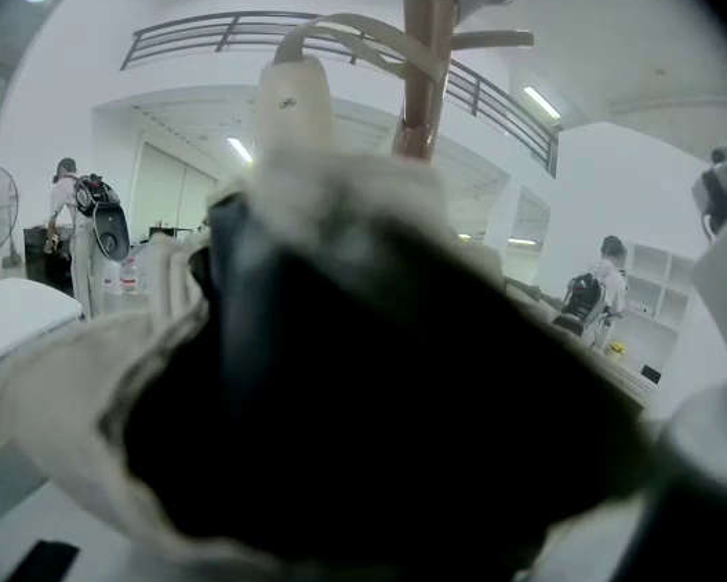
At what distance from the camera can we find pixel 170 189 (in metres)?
3.148

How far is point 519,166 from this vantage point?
6.992 feet

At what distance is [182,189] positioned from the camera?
358.4 cm

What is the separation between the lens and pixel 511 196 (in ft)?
7.247

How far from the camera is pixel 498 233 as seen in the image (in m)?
2.272

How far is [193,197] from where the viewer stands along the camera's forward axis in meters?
4.079

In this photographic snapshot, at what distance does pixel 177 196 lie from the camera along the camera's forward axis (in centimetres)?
344.8

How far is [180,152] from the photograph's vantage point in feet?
9.805
